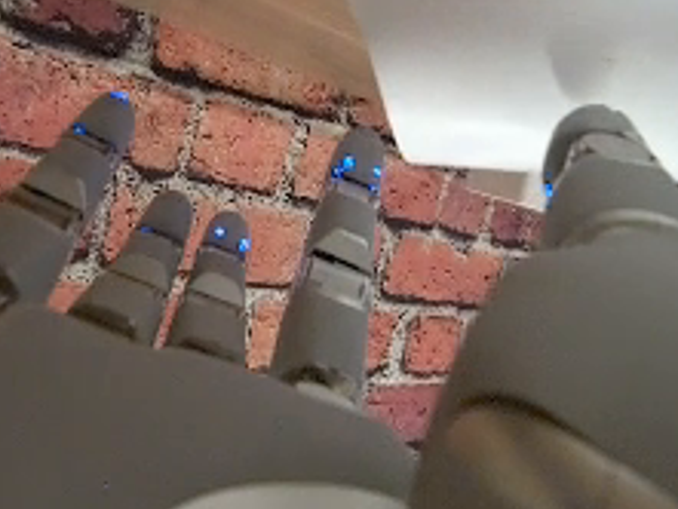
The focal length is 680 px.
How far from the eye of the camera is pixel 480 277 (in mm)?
758

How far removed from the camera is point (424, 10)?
0.152 meters

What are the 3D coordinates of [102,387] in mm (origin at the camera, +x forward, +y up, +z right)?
(65, -12, -23)

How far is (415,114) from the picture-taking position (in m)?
0.155

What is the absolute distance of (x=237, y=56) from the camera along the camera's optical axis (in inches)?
19.51

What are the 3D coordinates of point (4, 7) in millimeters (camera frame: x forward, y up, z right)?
(384, 139, -204)

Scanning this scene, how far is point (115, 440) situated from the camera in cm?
6.2

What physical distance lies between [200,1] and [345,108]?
0.236 meters

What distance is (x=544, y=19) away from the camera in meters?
0.155

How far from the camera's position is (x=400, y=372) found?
0.702 m

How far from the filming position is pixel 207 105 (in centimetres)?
48.9

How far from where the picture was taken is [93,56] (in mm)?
426

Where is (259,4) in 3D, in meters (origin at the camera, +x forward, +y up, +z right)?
(0.319, 0.112, -0.040)

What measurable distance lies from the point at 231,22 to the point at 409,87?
0.263 metres
